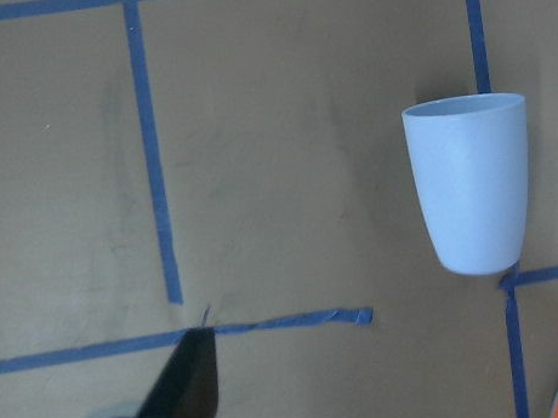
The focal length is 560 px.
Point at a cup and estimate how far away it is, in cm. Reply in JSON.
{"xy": [467, 142], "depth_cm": 32.7}
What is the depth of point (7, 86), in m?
0.375
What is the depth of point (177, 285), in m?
0.393
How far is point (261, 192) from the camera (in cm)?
39.3
